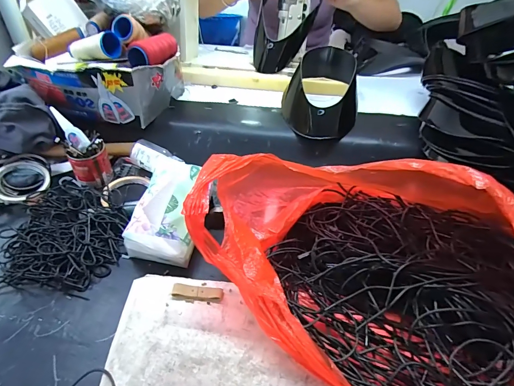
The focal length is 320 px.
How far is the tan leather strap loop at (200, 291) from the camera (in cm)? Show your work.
Endpoints: (172, 289), (223, 295)
True size ≈ 6.4 cm
Apparent size = √((223 - 172)² + (295 - 289)²) = 51 px
Distance from the camera = focal length · true size / apparent size = 320 · 6.4 / 51 = 40.2 cm
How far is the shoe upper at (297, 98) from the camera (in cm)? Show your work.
Endpoints: (320, 47), (320, 139)
True size ≈ 18.4 cm
Apparent size = 139 - 47 = 92 px
Distance from the camera = focal length · true size / apparent size = 320 · 18.4 / 92 = 64.0 cm
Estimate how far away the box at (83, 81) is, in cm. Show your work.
Endpoints: (5, 66), (181, 66)
True size ≈ 34.6 cm
Apparent size = 181 - 5 = 176 px
Distance from the camera = focal length · true size / apparent size = 320 · 34.6 / 176 = 62.9 cm
